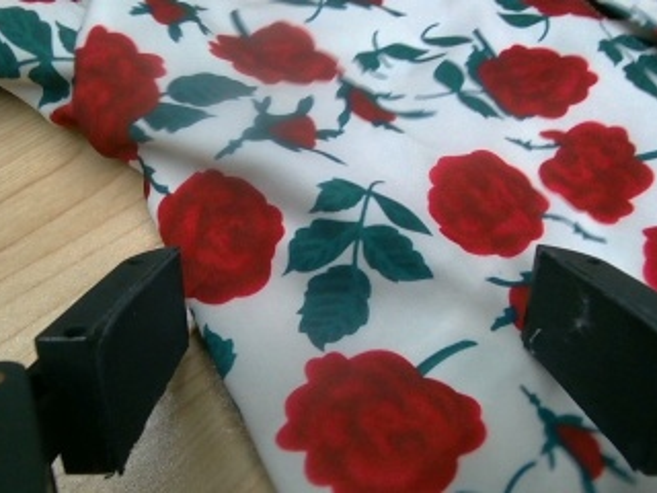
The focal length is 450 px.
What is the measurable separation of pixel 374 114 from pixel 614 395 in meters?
0.09

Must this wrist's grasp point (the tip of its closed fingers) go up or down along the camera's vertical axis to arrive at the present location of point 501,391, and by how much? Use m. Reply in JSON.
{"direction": "down", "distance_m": 0.021}

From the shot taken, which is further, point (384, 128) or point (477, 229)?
point (384, 128)

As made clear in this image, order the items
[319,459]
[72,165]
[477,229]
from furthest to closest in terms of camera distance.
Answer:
[72,165] > [477,229] > [319,459]

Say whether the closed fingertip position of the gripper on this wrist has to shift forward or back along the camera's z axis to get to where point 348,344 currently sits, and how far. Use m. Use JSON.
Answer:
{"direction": "back", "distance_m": 0.023}

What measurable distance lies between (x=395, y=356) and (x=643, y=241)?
66 mm

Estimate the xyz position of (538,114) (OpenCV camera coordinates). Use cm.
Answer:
(6.5, -4.1, 14.0)

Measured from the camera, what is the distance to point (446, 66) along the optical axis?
0.480 feet

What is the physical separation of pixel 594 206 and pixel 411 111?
56 millimetres

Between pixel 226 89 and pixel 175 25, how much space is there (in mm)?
31

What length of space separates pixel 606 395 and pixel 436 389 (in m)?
0.03

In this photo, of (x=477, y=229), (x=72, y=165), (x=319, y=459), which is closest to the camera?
(x=319, y=459)

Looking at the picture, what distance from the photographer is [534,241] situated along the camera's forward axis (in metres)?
0.10

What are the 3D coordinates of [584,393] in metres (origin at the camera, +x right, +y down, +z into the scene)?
(0.044, 0.025, 0.078)

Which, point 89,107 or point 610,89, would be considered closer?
point 89,107

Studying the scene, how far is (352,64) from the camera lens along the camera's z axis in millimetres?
144

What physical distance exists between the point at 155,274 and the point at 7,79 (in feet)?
0.34

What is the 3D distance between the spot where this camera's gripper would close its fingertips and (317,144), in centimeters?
3.9

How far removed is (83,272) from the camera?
0.11m

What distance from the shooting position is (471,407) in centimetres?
8.6

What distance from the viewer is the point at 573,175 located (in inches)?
4.81

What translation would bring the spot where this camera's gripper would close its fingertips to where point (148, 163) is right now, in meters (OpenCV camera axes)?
(-0.054, -0.031, 0.006)

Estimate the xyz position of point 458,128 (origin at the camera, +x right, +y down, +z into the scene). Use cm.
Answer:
(3.8, -3.5, 13.2)

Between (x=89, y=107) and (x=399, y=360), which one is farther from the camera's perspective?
(x=89, y=107)

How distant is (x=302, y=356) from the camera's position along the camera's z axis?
8.9cm

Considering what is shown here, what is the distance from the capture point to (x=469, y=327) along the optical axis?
9.4cm

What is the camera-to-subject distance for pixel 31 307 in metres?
0.11
